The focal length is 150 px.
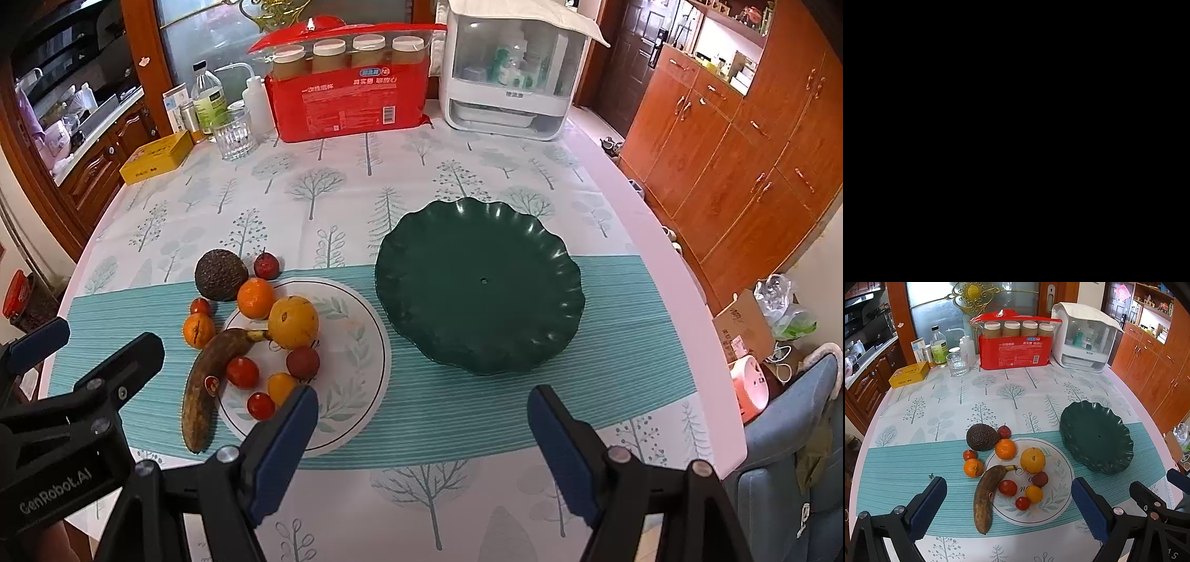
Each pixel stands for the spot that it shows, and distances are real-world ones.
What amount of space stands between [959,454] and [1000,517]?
17.1cm

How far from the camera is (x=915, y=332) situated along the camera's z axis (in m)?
0.507

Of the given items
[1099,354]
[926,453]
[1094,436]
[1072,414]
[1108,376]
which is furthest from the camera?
[1108,376]

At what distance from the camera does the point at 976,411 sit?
0.416 meters

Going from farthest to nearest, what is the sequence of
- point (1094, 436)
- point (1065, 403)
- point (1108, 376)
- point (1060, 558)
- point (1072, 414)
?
1. point (1108, 376)
2. point (1065, 403)
3. point (1072, 414)
4. point (1094, 436)
5. point (1060, 558)

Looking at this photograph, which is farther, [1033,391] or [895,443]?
[1033,391]

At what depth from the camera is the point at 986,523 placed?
21.6 centimetres

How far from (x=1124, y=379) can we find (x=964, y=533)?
2467 mm

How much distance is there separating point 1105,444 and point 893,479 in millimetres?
567

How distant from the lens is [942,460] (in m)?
0.312

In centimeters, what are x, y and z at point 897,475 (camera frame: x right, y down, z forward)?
(-29.7, 12.6, 26.9)

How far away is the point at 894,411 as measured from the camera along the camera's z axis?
408 mm

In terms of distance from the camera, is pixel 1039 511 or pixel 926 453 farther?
pixel 926 453

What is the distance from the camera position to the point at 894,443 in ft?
1.070

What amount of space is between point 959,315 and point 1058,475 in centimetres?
75.0

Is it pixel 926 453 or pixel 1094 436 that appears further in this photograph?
pixel 1094 436

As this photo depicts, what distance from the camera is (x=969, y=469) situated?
0.274 metres

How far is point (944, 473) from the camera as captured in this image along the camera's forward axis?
0.960 feet

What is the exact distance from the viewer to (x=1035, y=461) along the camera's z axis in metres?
0.279

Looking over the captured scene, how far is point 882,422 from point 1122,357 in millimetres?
2624

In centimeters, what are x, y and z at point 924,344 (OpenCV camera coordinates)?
(-43.4, -38.6, 55.2)

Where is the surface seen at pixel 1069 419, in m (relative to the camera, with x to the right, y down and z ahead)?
(0.143, -0.008, 0.397)

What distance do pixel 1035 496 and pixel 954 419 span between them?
29.3 centimetres
